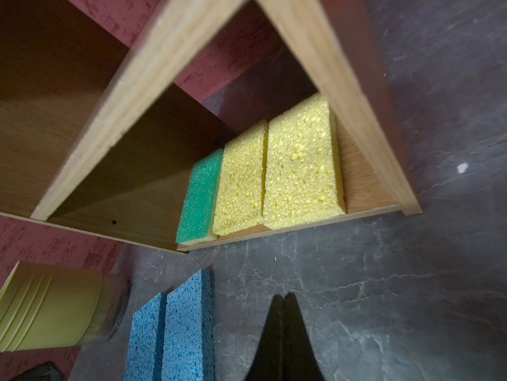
If the end effector travels 5.9 inches straight along where it's pointed, does it stop short of the bright yellow sponge at (304, 187)?
A: No B: Yes
A

Where does the blue sponge at (188, 363) sit, left or right, with respect to the gripper?
A: left B: right
A

left or right of the gripper, the bright yellow sponge at (304, 187)?
A: right B: left
A

How far must the jaws travel forward to reach the level of the blue sponge at (188, 363)?
A: 2.4 inches B: 1.4 inches C: 4.1 inches D: 0.8 inches
A

What distance along the pointing axis separates the jaws from the green sponge at (194, 232)?
A: 12.6 inches B: 5.9 inches C: 2.8 inches D: 1.3 inches
B

What's the image-vertical offset of the blue sponge at (188, 363) from the gripper's line in the wrist camera?
A: 6.6 inches up B: 6.6 inches down
B

Am I to the right of the green sponge at (194, 232), meaning I should slide left?
A: No B: Yes
B

